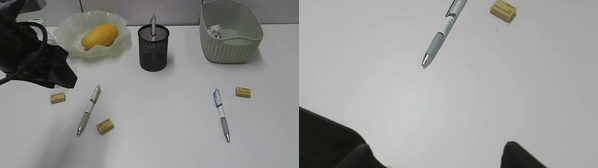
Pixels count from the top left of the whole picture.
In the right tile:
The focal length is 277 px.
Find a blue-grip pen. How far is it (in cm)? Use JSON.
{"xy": [444, 31], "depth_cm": 38.3}
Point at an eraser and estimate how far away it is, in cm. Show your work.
Position in the image: (502, 10)
Opposite edges: (493, 4), (514, 16)
Size in the image = sqrt((514 - 493)^2 + (16 - 4)^2) = 24 px
Actual size: about 3.6 cm
Depth = focal length * actual size / size in the image = 277 * 3.6 / 24 = 41.6 cm
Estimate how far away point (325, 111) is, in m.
0.340
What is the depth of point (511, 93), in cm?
35.5
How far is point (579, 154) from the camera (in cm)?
32.4
